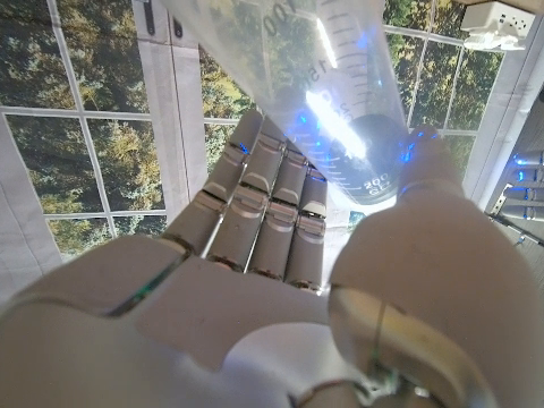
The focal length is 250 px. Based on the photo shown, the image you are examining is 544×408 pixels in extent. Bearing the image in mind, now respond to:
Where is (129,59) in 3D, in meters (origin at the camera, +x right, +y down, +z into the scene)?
(-0.250, -0.238, 0.493)

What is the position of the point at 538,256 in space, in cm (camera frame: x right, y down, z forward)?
(164.1, 29.9, 137.4)

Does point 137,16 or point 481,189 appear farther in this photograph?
point 481,189

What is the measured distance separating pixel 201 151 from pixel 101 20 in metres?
0.245

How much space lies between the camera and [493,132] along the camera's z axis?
2.231 ft

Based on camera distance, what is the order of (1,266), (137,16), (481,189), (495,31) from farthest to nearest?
(481,189) → (1,266) → (495,31) → (137,16)

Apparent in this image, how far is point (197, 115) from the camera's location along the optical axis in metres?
0.549

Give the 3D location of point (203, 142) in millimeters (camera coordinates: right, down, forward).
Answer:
(-144, -122, 573)

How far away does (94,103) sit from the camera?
51.6cm

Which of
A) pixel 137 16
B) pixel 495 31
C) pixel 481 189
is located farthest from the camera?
pixel 481 189

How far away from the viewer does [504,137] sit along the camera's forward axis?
2.213 ft

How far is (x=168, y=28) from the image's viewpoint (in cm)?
48.2

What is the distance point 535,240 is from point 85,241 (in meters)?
2.197

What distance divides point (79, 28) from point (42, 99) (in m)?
0.134

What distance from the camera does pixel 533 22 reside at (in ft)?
1.865

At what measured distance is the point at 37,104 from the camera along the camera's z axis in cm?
50.3

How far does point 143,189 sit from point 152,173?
0.041 metres

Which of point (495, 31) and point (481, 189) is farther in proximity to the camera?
point (481, 189)

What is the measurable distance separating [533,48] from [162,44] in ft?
2.848

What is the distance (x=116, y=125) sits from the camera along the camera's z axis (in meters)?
0.535

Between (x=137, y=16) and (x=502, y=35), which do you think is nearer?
(x=137, y=16)

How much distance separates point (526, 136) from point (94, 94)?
7.154ft

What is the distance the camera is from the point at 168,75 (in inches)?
20.15
